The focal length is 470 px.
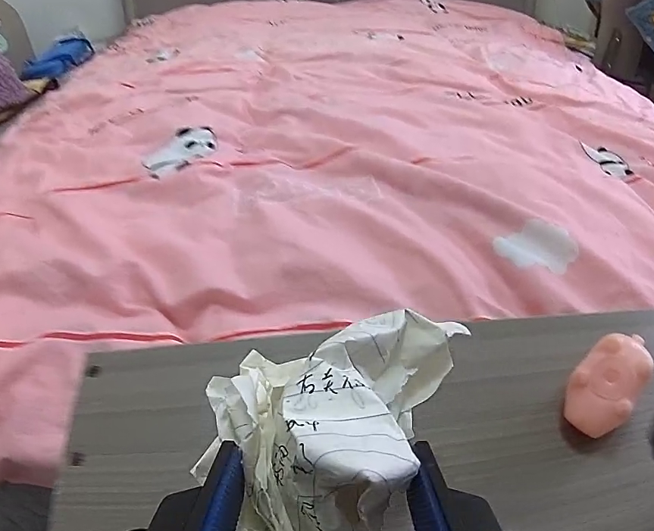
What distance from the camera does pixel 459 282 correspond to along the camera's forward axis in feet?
1.198

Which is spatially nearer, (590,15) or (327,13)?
(327,13)

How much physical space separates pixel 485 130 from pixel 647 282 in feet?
0.996

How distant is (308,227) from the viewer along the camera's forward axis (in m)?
0.416

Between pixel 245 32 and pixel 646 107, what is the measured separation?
1.080 meters

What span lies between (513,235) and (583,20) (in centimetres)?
252.6

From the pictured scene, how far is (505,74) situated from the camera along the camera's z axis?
900 millimetres

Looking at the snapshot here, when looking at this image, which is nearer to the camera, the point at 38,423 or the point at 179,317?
the point at 38,423

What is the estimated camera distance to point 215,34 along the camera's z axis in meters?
1.221

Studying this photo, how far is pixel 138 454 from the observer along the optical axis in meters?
0.173

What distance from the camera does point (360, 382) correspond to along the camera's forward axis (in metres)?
0.114

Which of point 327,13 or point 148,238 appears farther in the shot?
point 327,13

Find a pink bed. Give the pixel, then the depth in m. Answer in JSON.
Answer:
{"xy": [322, 137], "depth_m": 0.540}

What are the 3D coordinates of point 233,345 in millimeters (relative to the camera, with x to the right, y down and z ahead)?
(-44, 38, 217)

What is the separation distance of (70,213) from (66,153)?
0.224 metres

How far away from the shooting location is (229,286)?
14.62 inches

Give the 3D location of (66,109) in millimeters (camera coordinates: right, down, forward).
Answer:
(-497, -326, 774)

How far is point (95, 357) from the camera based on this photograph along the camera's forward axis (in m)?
0.213
